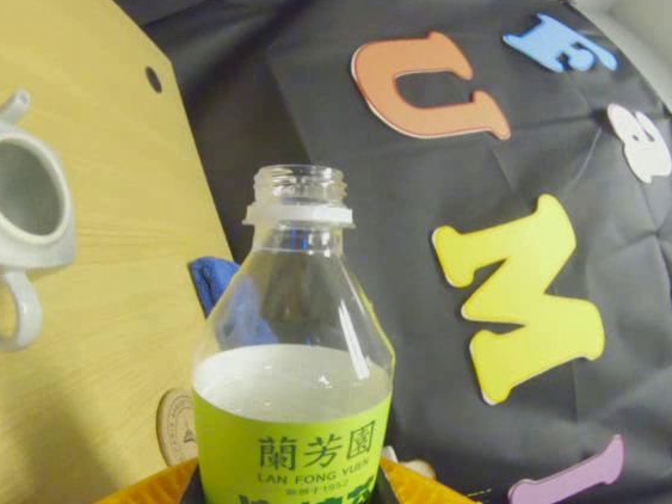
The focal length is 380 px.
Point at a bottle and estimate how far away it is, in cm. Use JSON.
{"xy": [294, 351], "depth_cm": 9.4}
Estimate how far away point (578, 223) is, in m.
0.62
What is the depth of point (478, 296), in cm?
62.6
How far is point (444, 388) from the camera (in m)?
0.61
